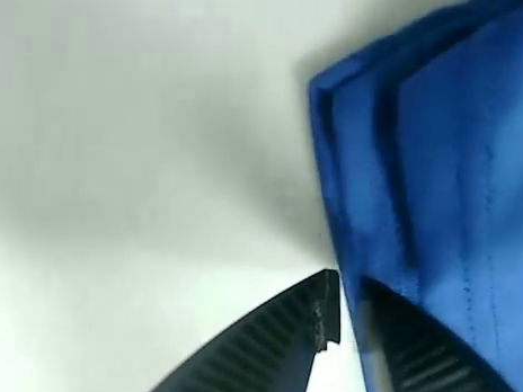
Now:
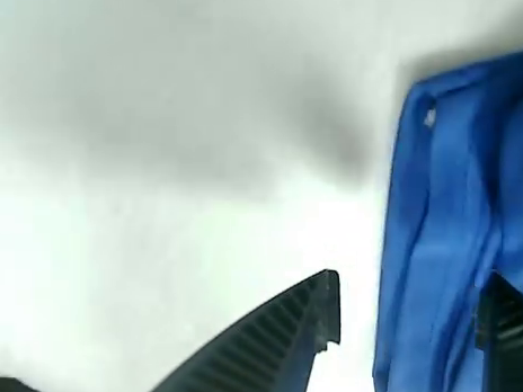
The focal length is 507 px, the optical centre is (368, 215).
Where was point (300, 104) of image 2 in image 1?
[198, 131]
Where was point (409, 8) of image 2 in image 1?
[280, 0]
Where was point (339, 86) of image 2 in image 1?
[233, 102]
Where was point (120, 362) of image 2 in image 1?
out of view
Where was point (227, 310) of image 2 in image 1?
hidden
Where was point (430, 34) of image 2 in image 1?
[311, 23]
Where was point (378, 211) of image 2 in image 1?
[316, 226]
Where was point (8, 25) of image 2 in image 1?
out of view
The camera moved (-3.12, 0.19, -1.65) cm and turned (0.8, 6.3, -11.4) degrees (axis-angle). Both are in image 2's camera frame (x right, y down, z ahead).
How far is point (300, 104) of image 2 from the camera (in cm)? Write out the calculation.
Same point in image 1: (198, 131)
Lens distortion: small
Without the rotation = (198, 131) rotated by (-0.8, -6.3, 11.4) degrees = (155, 96)
Parallax in x = 155 - 300 = -145 px
Pixels from centre = 155 - 368 = -213 px
Depth = (focal length · move right - pixels from centre · move ahead) / parallax = (507 · (-3.12) - (-213) · (-1.65)) / (-145) = (-1581.84 - 351.45) / (-145) = -1933.29 / (-145) = 13.3 cm
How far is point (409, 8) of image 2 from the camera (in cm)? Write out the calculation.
Same point in image 1: (280, 0)
Lens distortion: small
Without the rotation = (280, 0) rotated by (-0.8, -6.3, 11.4) degrees = (267, -15)
Parallax in x = 267 - 409 = -142 px
Pixels from centre = 267 - 368 = -101 px
Depth = (focal length · move right - pixels from centre · move ahead) / parallax = (507 · (-3.12) - (-101) · (-1.65)) / (-142) = (-1581.84 - 166.65) / (-142) = -1748.49 / (-142) = 12.3 cm
